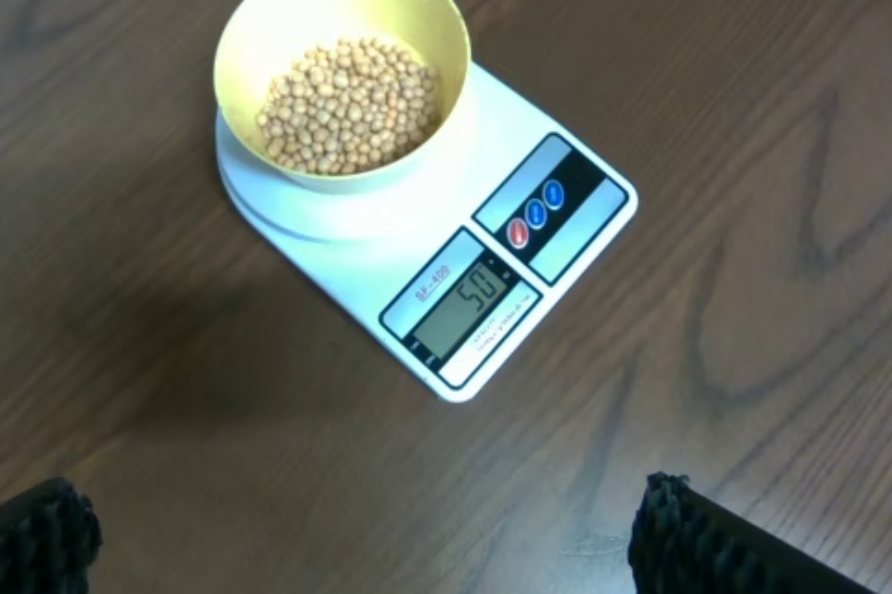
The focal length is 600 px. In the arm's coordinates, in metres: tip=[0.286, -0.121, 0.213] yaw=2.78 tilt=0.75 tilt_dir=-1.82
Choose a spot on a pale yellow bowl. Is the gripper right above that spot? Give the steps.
Pale yellow bowl: pixel (312, 8)
Spot straight below the gripper: (412, 497)
Offset right in the image: about -0.045 m
Offset up in the image: about 0.240 m
Image right, in the arm's axes = (cos(yaw), sin(yaw)) = (cos(2.78), sin(2.78)) = (-0.935, 0.354)
Image up, in the arm's axes = (-sin(yaw), cos(yaw)) = (-0.354, -0.935)
Move = offset right * image right + offset up * image up = -0.045 * (-0.935, 0.354) + 0.240 * (-0.354, -0.935) = (-0.043, -0.240) m
Goal = tip + move = (0.286, -0.121) + (-0.043, -0.240) = (0.243, -0.361) m
Distance to move = sqrt((-0.043)^2 + (-0.240)^2) = 0.244 m
Lined up (within 0.02 m)? 0.244 >= 0.02, so no
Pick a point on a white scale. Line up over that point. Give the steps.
White scale: pixel (447, 253)
Spot straight below the gripper: (412, 497)
Offset right in the image: about 0.021 m
Offset up in the image: about 0.121 m
Image right, in the arm's axes = (cos(yaw), sin(yaw)) = (cos(2.78), sin(2.78)) = (-0.935, 0.354)
Image up, in the arm's axes = (-sin(yaw), cos(yaw)) = (-0.354, -0.935)
Move = offset right * image right + offset up * image up = 0.021 * (-0.935, 0.354) + 0.121 * (-0.354, -0.935) = (-0.062, -0.106) m
Goal = tip + move = (0.286, -0.121) + (-0.062, -0.106) = (0.224, -0.227) m
Distance to move = sqrt((-0.062)^2 + (-0.106)^2) = 0.123 m
Lined up before moving (within 0.02 m)? 0.123 >= 0.02, so no
